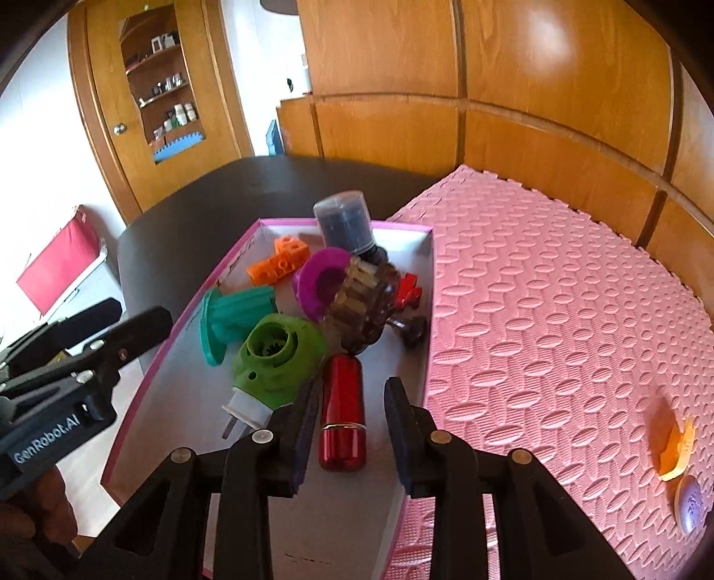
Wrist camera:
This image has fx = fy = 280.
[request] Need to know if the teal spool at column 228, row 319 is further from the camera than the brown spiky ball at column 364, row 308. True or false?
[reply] True.
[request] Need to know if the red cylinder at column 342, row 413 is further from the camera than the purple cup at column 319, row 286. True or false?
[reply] False.
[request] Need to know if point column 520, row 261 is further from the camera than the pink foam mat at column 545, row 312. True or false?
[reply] True.
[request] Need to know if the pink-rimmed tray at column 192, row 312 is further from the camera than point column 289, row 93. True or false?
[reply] False.
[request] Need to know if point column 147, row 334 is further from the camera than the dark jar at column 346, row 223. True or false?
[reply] False.
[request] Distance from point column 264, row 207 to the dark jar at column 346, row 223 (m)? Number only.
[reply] 0.315
